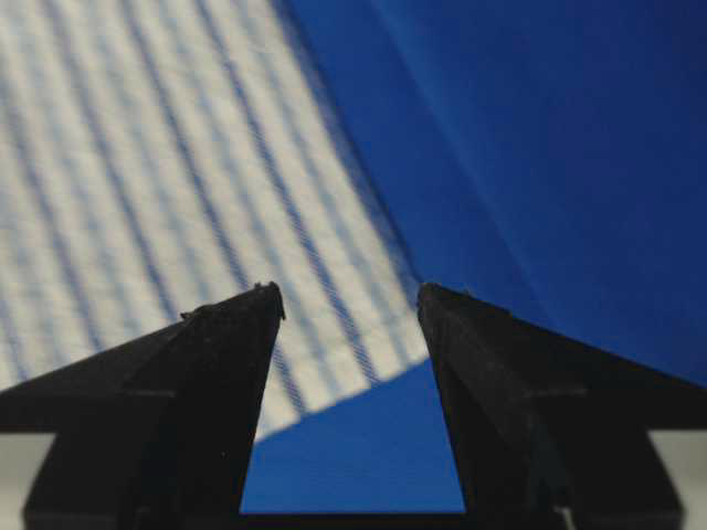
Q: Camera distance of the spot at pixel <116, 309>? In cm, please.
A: I'd estimate 26.0 centimetres.
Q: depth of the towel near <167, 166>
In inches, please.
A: 10.6 inches, roughly.
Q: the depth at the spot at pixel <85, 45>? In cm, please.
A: Depth: 27.7 centimetres.
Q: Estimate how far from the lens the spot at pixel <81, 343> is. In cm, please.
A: The depth is 25.8 centimetres.
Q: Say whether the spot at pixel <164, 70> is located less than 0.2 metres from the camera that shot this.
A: no
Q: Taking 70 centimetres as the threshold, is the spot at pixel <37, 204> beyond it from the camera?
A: no
